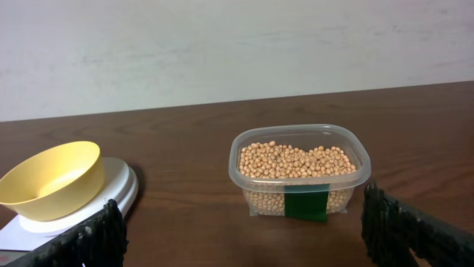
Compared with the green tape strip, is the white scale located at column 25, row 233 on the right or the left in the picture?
left
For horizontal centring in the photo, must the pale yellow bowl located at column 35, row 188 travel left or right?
right
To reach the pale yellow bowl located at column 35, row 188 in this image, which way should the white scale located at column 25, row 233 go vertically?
up
